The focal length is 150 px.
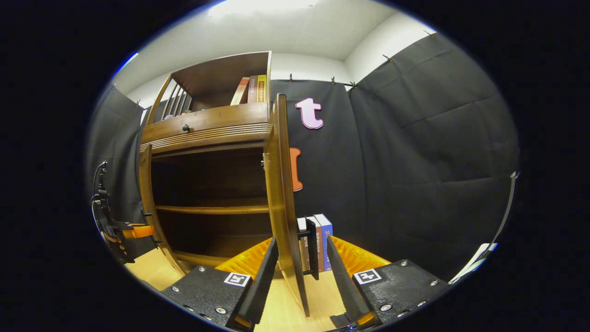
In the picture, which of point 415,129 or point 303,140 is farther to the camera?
point 303,140

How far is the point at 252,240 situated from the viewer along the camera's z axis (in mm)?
753

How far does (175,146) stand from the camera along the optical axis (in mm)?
376

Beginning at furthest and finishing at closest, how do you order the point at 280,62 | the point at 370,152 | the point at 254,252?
the point at 280,62 > the point at 370,152 > the point at 254,252

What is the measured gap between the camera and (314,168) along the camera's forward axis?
1018 mm

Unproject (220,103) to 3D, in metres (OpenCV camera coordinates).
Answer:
(-0.510, -0.498, 0.802)

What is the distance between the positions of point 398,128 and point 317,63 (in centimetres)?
216.7

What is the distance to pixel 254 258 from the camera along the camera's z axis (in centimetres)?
9.8

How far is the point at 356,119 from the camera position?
3.759 feet

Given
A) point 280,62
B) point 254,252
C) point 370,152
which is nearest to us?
point 254,252

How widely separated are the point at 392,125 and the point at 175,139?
3.763 feet

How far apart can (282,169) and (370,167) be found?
1.015 metres

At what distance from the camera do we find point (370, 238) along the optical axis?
2.986 ft

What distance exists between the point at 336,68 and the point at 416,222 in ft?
8.893

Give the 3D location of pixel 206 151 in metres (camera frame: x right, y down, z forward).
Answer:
(-0.290, -0.066, 0.409)

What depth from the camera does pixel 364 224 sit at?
997 mm

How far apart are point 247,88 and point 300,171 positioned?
68.2 centimetres

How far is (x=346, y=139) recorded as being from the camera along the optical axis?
3.498 feet

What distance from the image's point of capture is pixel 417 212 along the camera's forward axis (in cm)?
57.5

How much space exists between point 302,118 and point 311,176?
49.6 cm

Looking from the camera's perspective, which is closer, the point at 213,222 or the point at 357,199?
the point at 213,222

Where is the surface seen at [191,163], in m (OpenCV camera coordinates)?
(-0.650, -0.040, 0.744)
